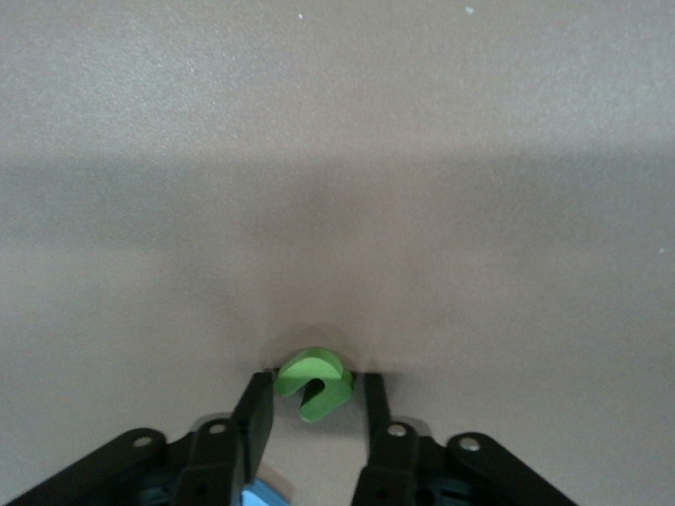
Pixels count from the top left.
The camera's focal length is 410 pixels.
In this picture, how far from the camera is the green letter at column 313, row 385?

Estimated at 6.1 in.

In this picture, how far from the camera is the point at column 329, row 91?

Estimated at 5.1 in.

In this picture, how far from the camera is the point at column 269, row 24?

Estimated at 4.9 in.

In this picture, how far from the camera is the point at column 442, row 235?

Estimated at 5.4 in.

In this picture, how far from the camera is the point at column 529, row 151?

Estimated at 5.0 in.

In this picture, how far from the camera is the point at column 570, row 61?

Estimated at 4.7 in.

